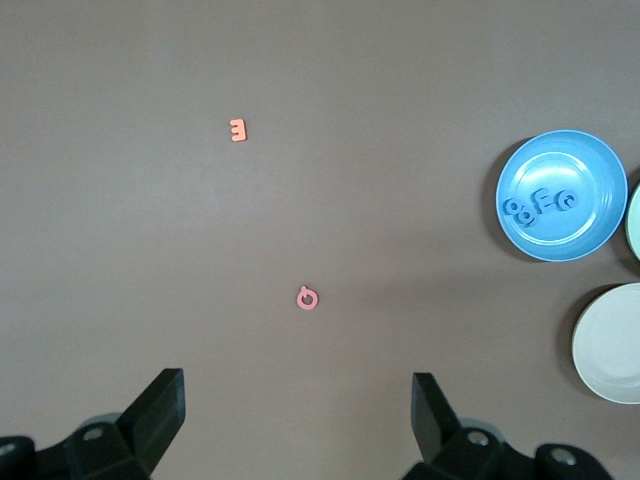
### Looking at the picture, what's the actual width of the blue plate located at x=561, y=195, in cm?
around 19.4 cm

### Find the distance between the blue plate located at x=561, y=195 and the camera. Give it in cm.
around 59.3 cm

